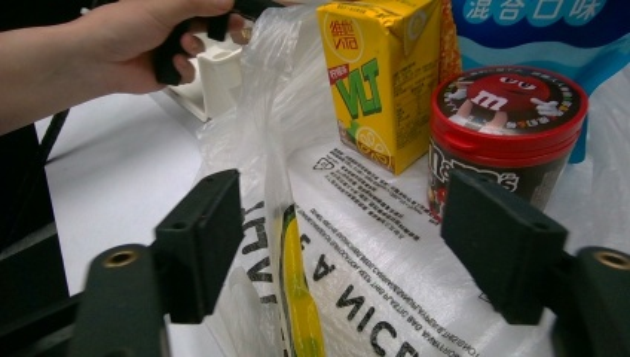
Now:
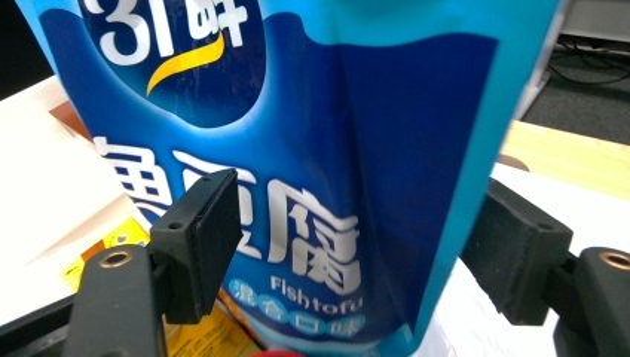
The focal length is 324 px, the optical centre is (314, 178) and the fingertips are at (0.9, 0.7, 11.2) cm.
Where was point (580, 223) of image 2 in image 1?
out of view
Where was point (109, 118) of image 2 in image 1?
out of view
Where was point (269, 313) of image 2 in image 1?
[504, 15]
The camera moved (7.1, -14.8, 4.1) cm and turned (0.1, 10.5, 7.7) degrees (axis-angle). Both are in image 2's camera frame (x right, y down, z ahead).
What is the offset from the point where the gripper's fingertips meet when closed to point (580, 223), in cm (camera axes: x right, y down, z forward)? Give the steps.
Match in image 1: out of view, so can't triangulate
Depth by eye ≈ 23.8 cm
Right of the camera ≈ 19.8 cm
Down from the camera ≈ 3.4 cm
Offset = (right, down, depth) − fingertips = (19.8, 3.4, 23.8) − (0.9, 0.7, 11.2) = (18.9, 2.7, 12.6) cm
Between the fingers? no
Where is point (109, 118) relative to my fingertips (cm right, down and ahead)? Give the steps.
Match in image 1: out of view, so can't triangulate
Depth by eye ≈ 11.8 cm
Right of the camera = (x − centre x) × depth / focal length = (109 − 314) × 11.8 / 324 = -7.5 cm
Down from the camera = (y − centre y) × depth / focal length = (118 − 178) × 11.8 / 324 = -2.2 cm
Offset = (right, down, depth) − fingertips = (-7.5, -2.2, 11.8) − (0.9, 0.7, 11.2) = (-8.4, -2.9, 0.6) cm
Between the fingers? no
